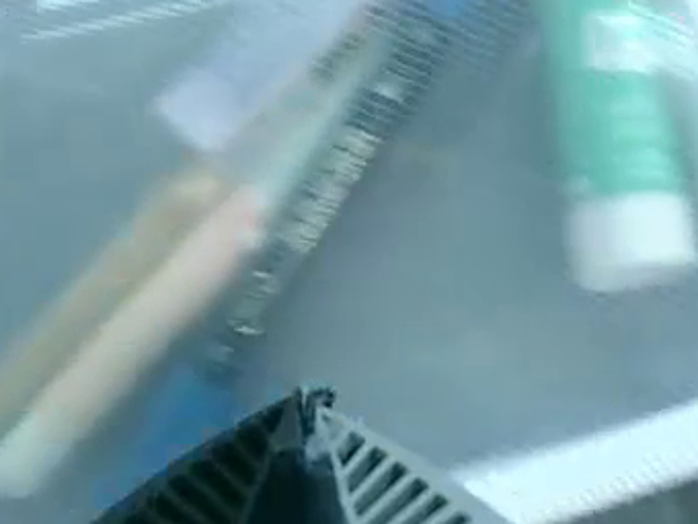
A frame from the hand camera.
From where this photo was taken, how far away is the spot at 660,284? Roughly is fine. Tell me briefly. Roughly 17 centimeters from the viewpoint.
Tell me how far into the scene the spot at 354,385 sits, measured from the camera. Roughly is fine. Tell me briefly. Looks like 18 centimeters.
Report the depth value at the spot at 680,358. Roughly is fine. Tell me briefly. About 17 centimeters.
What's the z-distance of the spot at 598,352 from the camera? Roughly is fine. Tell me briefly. 17 centimeters or so.
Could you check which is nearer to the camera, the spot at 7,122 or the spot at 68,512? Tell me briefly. The spot at 68,512 is closer to the camera.
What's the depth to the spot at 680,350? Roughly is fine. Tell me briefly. Somewhere near 17 centimeters.
